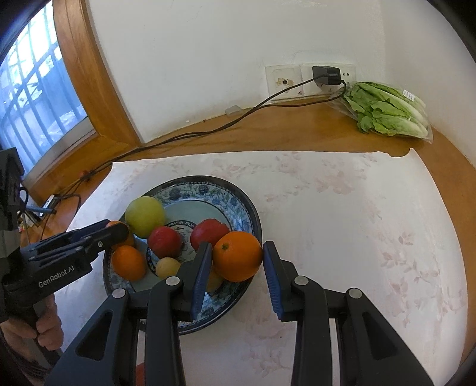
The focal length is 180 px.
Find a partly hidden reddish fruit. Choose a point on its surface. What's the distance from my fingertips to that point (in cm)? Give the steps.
Where the fingertips would meet: at (240, 250), depth ≈ 12.9 cm
Partly hidden reddish fruit: at (210, 229), depth ≈ 14.3 cm
Ahead = object depth - fingertip depth = 14.3 - 12.9 = 1.4 cm
Right of the fingertips ≈ -2.3 cm
Down from the fingertips ≈ -1.2 cm
Total distance = √(ahead² + right² + down²) = √(1.4² + (-2.3)² + (-1.2)²) = 2.9 cm
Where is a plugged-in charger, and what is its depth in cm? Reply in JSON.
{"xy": [327, 75], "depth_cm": 29.0}
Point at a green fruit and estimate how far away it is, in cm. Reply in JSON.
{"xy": [144, 215], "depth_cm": 16.2}
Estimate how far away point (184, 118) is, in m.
0.388
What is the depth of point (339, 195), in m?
0.176
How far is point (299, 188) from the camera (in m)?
0.196
